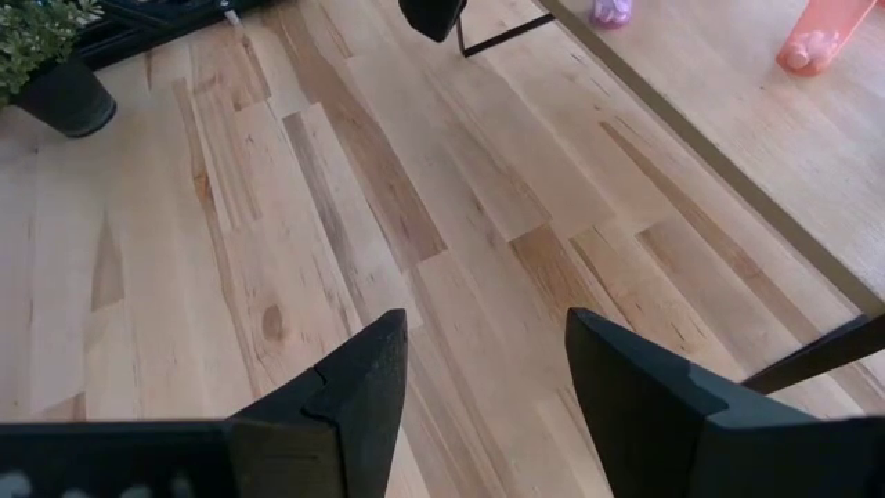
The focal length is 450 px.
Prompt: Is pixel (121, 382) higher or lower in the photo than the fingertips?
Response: lower

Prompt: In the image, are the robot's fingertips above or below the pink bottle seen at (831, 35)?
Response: below

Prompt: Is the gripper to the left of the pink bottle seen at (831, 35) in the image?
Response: yes

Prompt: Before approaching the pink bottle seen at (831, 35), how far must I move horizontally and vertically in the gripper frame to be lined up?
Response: right: 6.7 in, up: 3.0 in

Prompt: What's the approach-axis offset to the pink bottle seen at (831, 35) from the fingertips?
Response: approximately 5.4 in

